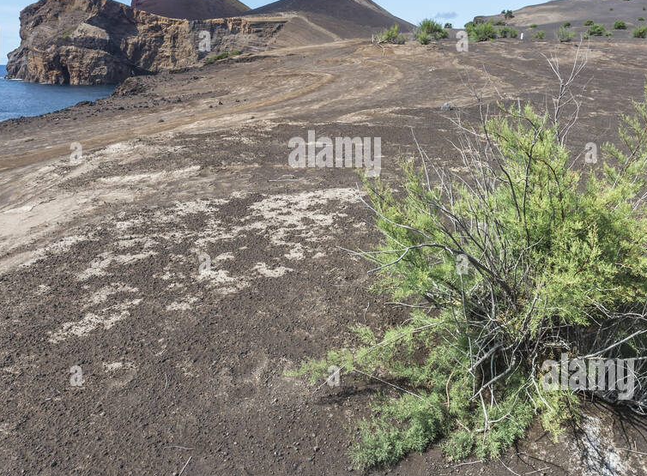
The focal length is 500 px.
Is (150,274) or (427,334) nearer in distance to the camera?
(427,334)

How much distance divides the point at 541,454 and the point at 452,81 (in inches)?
591

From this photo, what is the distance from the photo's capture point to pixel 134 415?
3487 mm

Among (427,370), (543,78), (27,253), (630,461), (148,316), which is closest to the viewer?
(630,461)

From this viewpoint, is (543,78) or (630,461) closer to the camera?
(630,461)

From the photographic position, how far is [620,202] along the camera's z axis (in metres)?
3.11

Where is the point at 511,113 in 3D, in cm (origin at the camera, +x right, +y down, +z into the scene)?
(126, -83, 324)

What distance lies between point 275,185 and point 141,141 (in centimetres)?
417

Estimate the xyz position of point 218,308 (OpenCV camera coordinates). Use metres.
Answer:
(-0.94, 0.62, 4.60)

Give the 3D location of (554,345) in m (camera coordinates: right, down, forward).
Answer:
(1.42, 0.65, 3.11)

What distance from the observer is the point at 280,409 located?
11.5 ft

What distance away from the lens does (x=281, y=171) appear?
8.26m

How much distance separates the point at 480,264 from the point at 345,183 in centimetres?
445

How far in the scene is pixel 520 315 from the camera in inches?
125

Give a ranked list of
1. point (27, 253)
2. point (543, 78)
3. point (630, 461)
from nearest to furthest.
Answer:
point (630, 461), point (27, 253), point (543, 78)

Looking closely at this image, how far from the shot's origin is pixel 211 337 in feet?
13.9

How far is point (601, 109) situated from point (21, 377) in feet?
41.8

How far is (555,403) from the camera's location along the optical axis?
10.1 feet

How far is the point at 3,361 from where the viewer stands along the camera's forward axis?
402cm

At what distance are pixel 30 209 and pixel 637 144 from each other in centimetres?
734

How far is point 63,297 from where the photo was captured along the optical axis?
484 centimetres

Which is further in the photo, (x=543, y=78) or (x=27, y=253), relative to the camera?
(x=543, y=78)

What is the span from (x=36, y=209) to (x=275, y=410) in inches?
212
